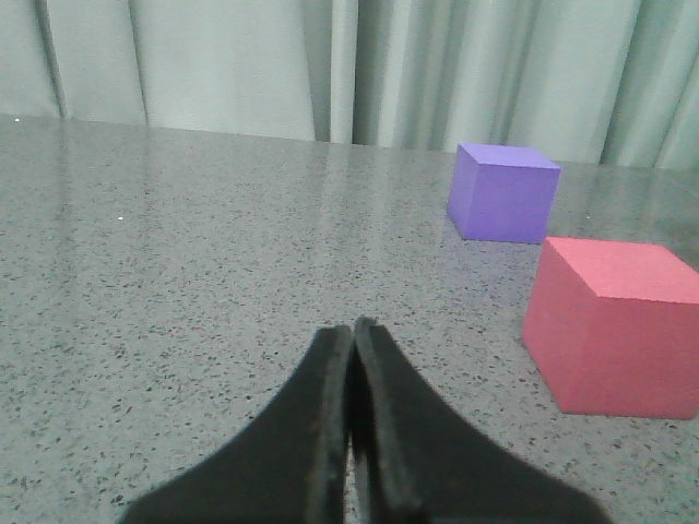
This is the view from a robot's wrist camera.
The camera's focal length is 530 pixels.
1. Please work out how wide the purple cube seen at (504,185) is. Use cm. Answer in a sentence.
The true width of the purple cube seen at (504,185) is 7.8 centimeters.
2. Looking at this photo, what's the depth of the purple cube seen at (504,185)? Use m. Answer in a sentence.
Seen from the camera, the purple cube seen at (504,185) lies at a depth of 0.386 meters.
